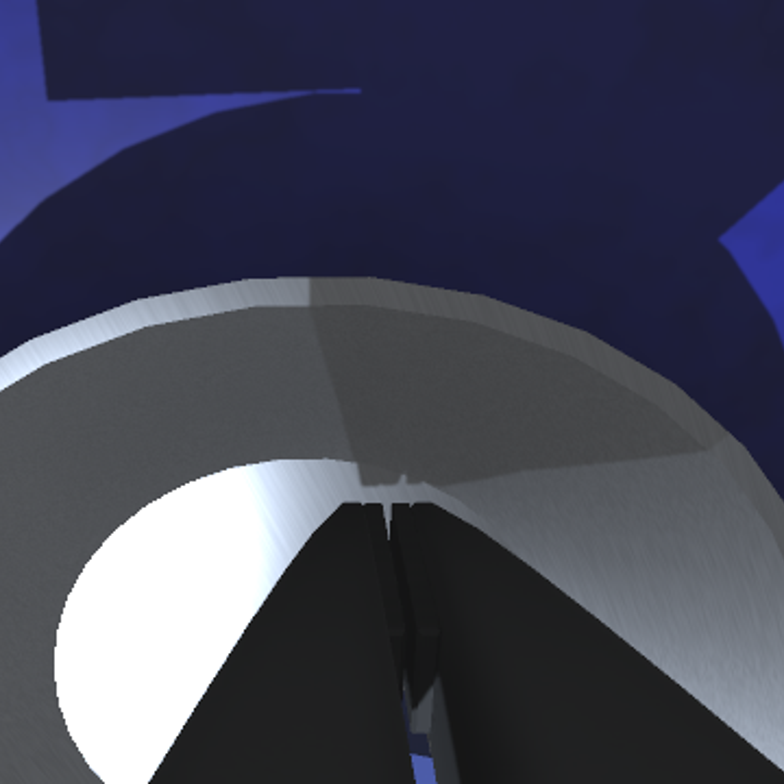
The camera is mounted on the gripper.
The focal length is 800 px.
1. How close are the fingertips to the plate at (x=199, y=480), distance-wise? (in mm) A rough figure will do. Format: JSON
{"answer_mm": 28}
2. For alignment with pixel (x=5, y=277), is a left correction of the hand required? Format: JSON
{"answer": true}
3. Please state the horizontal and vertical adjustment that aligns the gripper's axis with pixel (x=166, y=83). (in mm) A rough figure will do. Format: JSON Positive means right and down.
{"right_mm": -28, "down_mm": -56}
